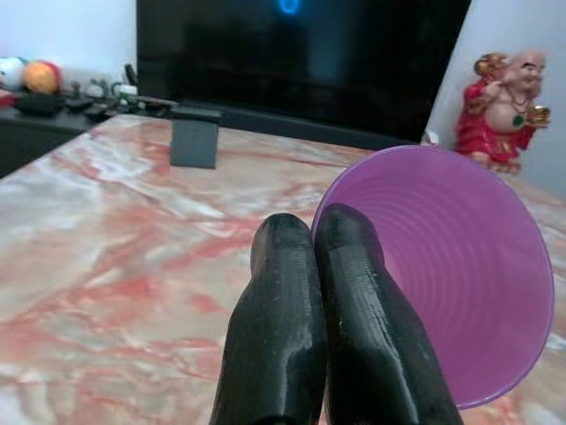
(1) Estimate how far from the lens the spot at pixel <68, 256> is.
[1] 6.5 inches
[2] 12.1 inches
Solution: [2] 12.1 inches
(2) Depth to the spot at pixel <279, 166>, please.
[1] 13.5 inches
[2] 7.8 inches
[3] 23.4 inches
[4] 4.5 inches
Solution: [3] 23.4 inches
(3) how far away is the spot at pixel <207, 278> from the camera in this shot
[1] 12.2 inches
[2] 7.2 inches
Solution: [1] 12.2 inches
